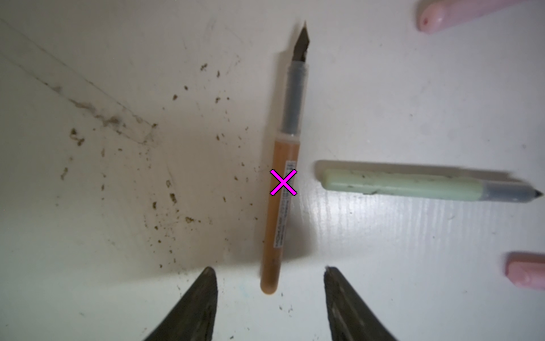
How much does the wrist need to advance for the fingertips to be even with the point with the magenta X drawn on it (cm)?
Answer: 1.6 centimetres.
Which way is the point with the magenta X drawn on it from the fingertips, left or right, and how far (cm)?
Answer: Right by 0.6 centimetres.
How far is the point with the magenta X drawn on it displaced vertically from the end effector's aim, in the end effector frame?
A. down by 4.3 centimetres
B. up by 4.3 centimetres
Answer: B. up by 4.3 centimetres
